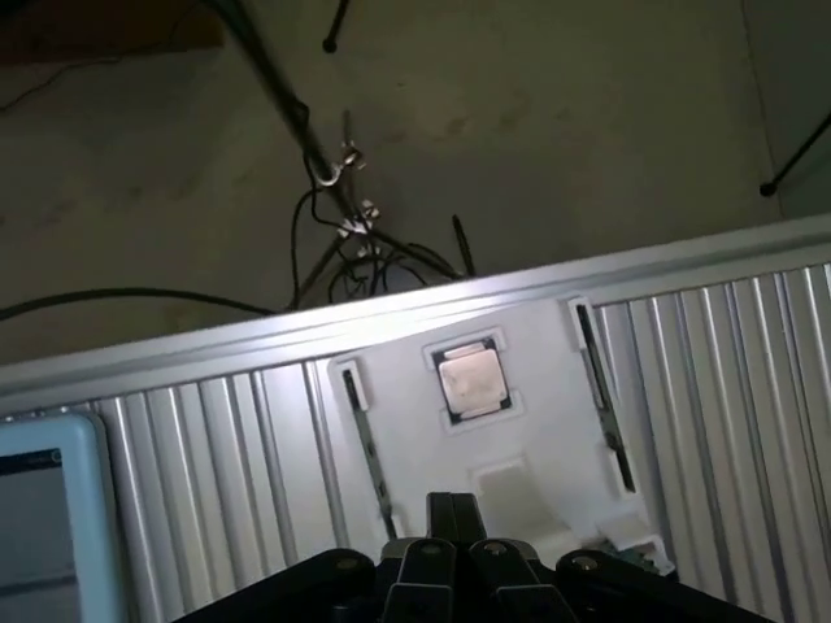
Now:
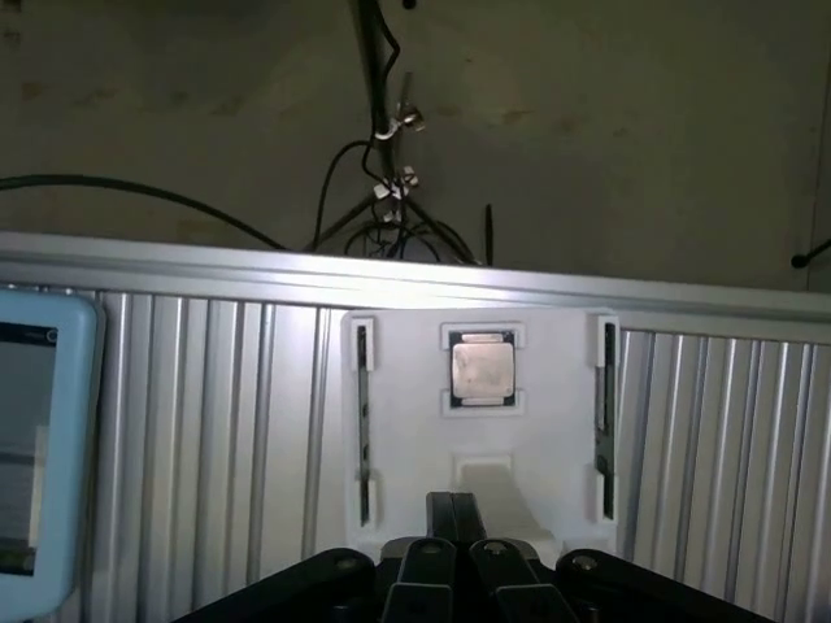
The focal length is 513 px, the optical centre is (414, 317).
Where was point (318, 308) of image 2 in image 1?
[303, 363]
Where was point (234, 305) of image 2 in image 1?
[223, 381]
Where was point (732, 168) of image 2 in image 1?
[677, 118]
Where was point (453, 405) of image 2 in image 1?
[454, 422]
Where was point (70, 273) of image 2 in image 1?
[63, 391]
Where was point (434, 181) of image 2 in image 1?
[395, 207]
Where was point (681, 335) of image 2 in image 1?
[653, 297]
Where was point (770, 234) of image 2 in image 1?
[732, 171]
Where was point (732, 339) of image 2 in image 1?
[703, 288]
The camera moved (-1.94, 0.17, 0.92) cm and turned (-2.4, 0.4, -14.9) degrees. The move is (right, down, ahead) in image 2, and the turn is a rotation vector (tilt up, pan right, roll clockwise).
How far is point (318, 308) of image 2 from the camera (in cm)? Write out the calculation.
Same point in image 1: (303, 363)
Lens distortion: small
Without the rotation = (303, 363) rotated by (2.4, -0.4, 14.9) degrees = (294, 311)
Shift in x = 294 - 318 = -24 px
Pixels from centre = 294 - 414 = -120 px
Depth = (focal length * move right - pixels from centre * move ahead) / shift = (513 * (-1.94) - (-120) * 0.92) / (-24) = (-995.22 - (-110.4)) / (-24) = -884.82 / (-24) = 36.9 cm
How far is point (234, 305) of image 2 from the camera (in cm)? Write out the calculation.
Same point in image 1: (223, 381)
Lens distortion: small
Without the rotation = (223, 381) rotated by (2.4, -0.4, 14.9) degrees = (212, 308)
Shift in x = 212 - 234 = -22 px
Pixels from centre = 212 - 414 = -202 px
Depth = (focal length * move right - pixels from centre * move ahead) / shift = (513 * (-1.94) - (-202) * 0.92) / (-22) = (-995.22 - (-185.84)) / (-22) = -809.38 / (-22) = 36.8 cm
